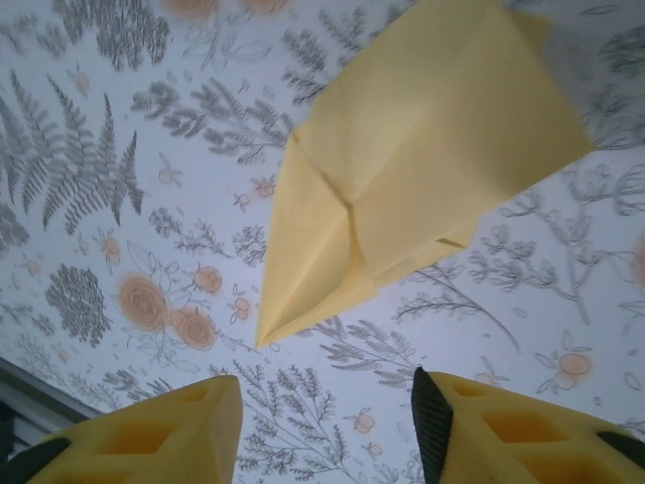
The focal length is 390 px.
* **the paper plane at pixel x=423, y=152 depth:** 6.4 inches
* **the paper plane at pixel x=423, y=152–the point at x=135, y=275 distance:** 7.8 inches
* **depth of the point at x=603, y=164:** 6.4 inches
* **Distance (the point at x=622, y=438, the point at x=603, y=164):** 5.4 inches
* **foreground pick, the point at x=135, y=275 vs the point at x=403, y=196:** the point at x=403, y=196
